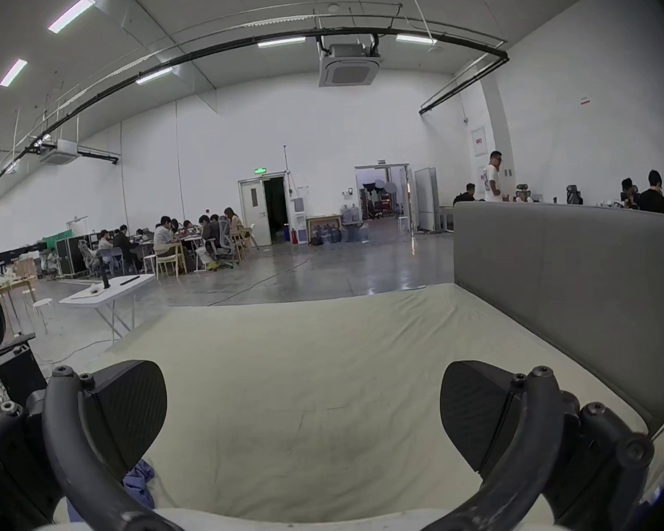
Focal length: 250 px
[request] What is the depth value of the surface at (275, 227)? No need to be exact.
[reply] The depth is 299 in.
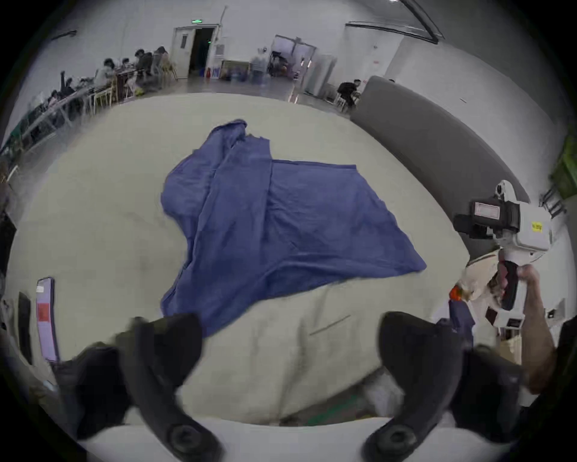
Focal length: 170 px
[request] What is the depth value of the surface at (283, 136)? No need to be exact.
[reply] The depth is 22 in.
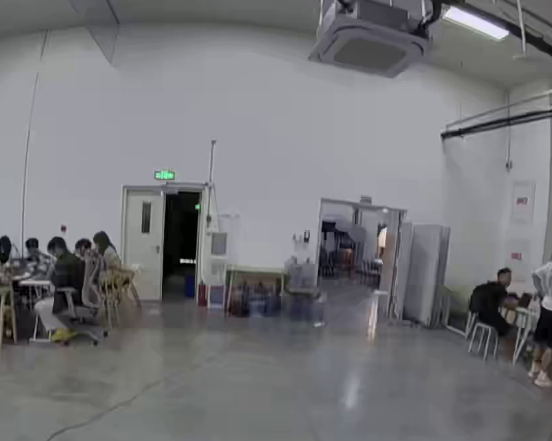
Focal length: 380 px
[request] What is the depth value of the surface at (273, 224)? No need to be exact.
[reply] The depth is 264 in.
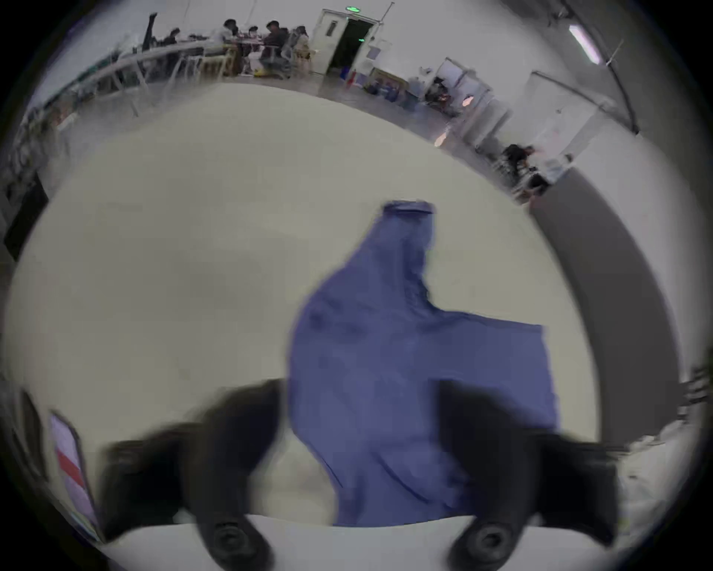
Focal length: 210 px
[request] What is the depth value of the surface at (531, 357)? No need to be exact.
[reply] The depth is 13 in.
